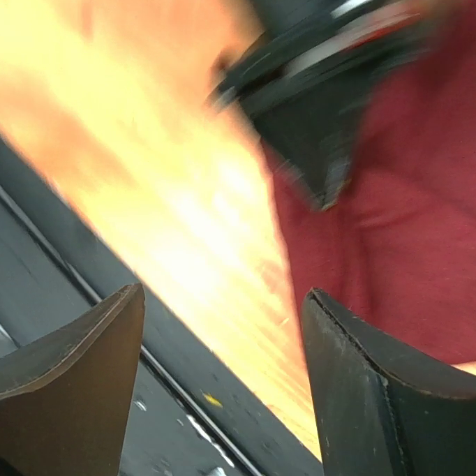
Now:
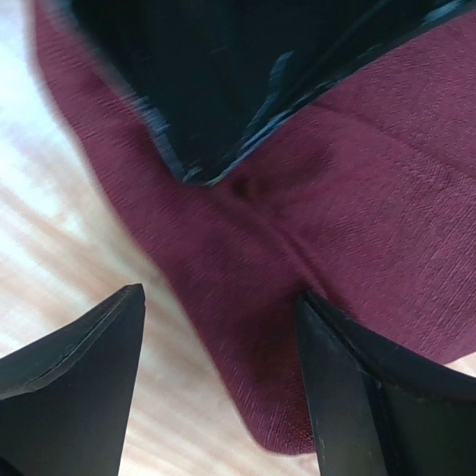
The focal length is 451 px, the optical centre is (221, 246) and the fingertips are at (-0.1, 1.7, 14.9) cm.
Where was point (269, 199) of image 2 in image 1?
[355, 226]
